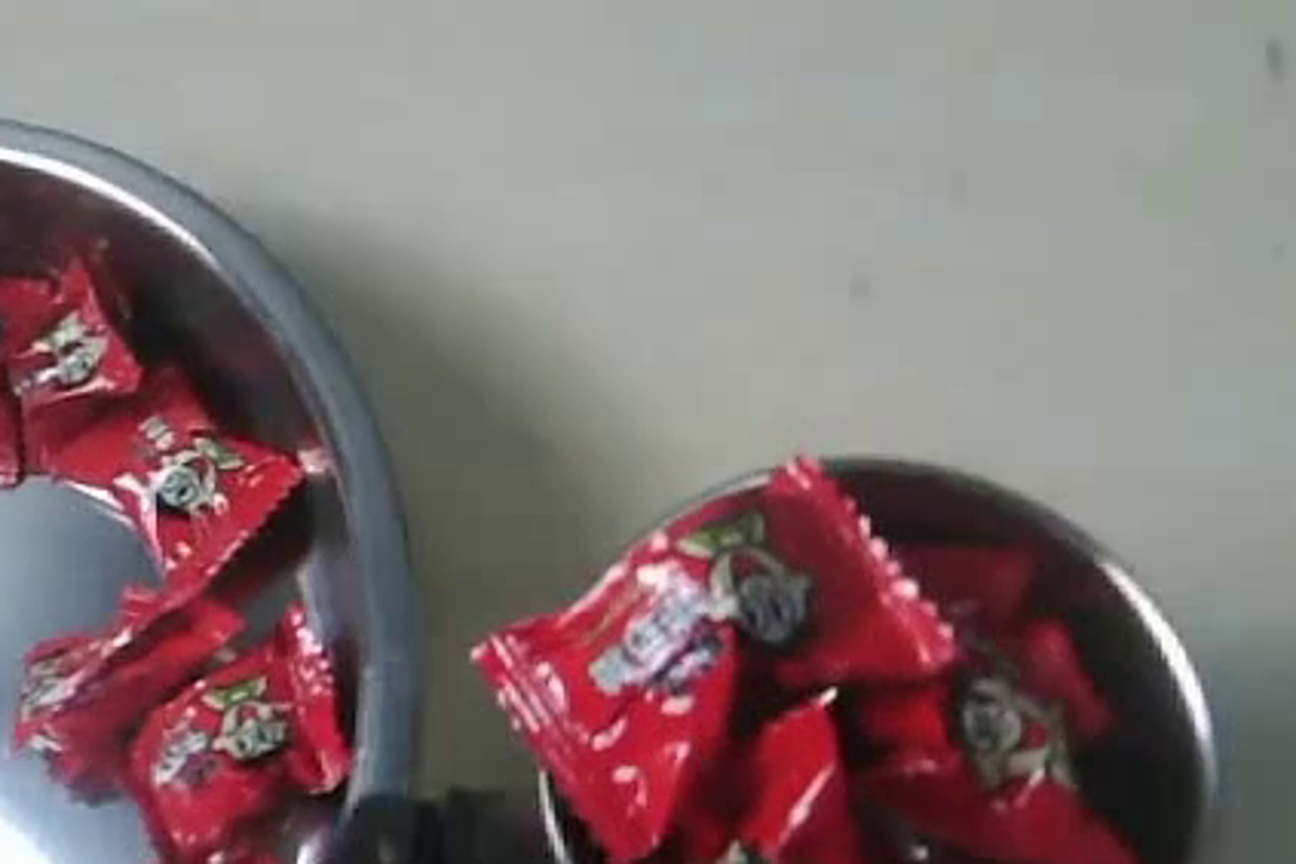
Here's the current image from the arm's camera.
> need width of the red candy at 249,739
Roughly is fine.
1 inch wide.
> What's the camera depth reading for the red candy at 249,739? Roughly is fine.
Estimated at 9 inches.
